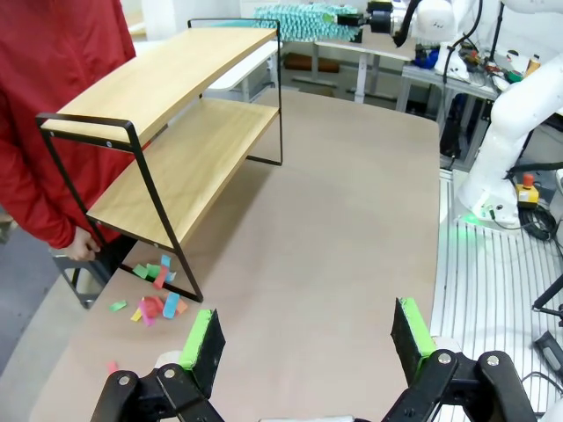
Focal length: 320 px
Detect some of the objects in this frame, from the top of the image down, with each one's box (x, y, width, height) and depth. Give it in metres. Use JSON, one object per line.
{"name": "wooden two-tier shelf", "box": [37, 24, 245, 278], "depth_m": 0.575}
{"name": "white table", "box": [293, 26, 122, 77], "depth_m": 1.726}
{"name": "white table", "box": [134, 41, 144, 61], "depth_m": 1.188}

